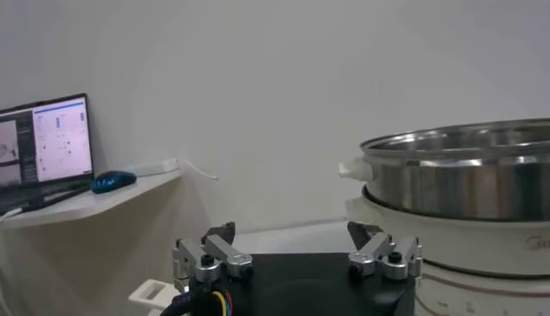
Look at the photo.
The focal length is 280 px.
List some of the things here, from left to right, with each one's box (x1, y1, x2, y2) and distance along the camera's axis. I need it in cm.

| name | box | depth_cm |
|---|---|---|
| black laptop | [0, 94, 94, 215] | 74.2 |
| white wall shelf | [2, 170, 181, 228] | 45.8 |
| blue computer mouse | [91, 171, 137, 194] | 54.0 |
| white power strip | [124, 158, 180, 177] | 67.8 |
| white plastic part | [128, 279, 180, 310] | 38.0 |
| white plastic part | [339, 157, 375, 182] | 37.7 |
| silver and white electric steamer | [339, 119, 550, 316] | 26.6 |

